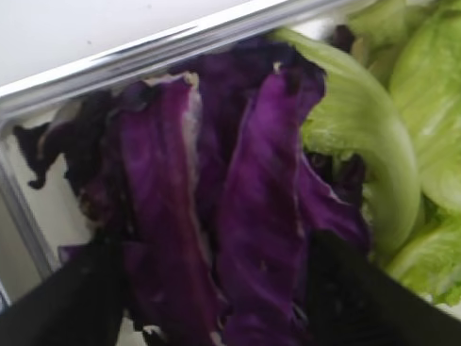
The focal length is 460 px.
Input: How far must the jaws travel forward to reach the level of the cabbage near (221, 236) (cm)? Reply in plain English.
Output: The approach-axis offset between the TCP and the cabbage near (221, 236) is 2.5cm.
